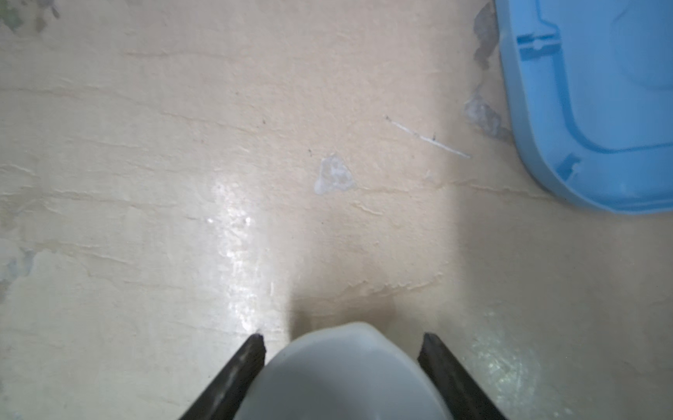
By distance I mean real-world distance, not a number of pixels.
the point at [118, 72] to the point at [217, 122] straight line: 0.050 meters
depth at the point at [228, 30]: 0.117 meters
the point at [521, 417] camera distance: 0.113 meters
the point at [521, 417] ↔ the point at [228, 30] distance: 0.204 meters
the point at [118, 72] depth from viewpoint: 0.120 meters
